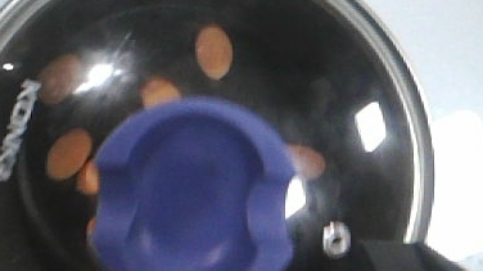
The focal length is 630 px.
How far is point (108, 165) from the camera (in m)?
0.171
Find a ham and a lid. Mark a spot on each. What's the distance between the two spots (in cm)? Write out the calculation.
Ham: at (215, 50), depth ≈ 30.1 cm
Lid: at (186, 172), depth ≈ 17.8 cm
Gap across the image ≈ 5.4 cm
Depth gap = 30.1 − 17.8 = 12.3 cm
Distance = √(gap across the image² + depth gap²) = √(5.4² + 12.3²) = 13.4 cm
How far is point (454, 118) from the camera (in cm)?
31.1
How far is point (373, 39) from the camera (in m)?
0.216
